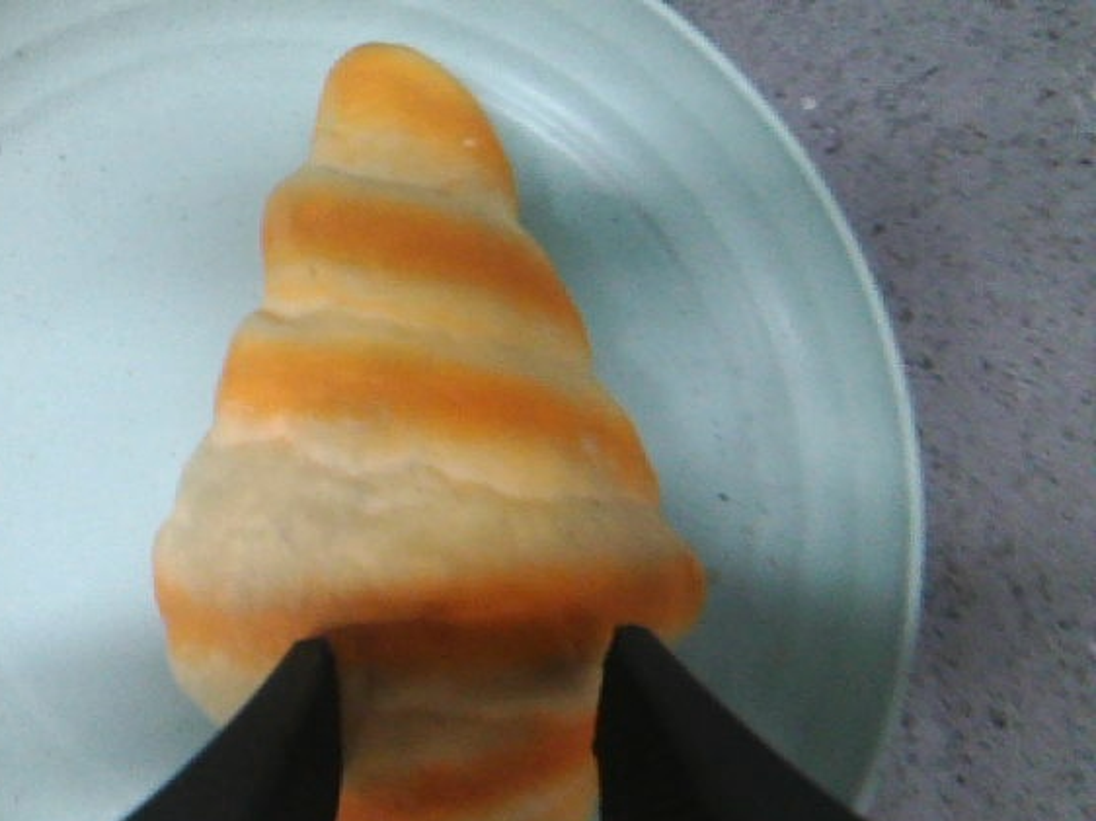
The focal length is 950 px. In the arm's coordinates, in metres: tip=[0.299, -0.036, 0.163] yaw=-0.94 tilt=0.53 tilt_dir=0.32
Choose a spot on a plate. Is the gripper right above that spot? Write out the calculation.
Plate: pixel (67, 164)
Spot straight below the gripper: (479, 703)
Offset right in the picture ≈ -0.061 m
Offset up in the picture ≈ 0.089 m
Picture right, in the arm's axes = (cos(yaw), sin(yaw)) = (cos(-0.94), sin(-0.94)) = (0.590, -0.808)
Picture up, in the arm's axes = (-sin(yaw), cos(yaw)) = (0.808, 0.590)
Move = offset right · picture right + offset up · picture up = -0.061 · (0.590, -0.808) + 0.089 · (0.808, 0.590) = (0.036, 0.102) m
New position = tip + move = (0.299, -0.036) + (0.036, 0.102) = (0.335, 0.066) m
Length of the move = √(0.036² + 0.102²) = 0.108 m
Lined up (within 0.02 m)? 0.108 ≥ 0.02, so no
